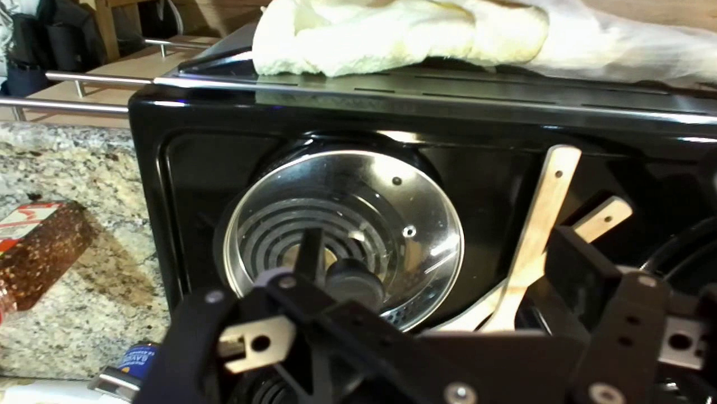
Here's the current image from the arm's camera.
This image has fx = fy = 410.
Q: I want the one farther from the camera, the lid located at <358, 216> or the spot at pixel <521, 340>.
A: The lid located at <358, 216>
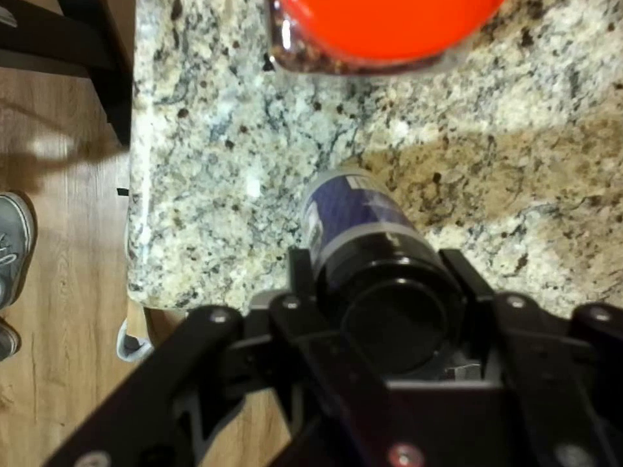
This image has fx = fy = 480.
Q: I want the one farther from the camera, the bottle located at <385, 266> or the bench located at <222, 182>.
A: The bench
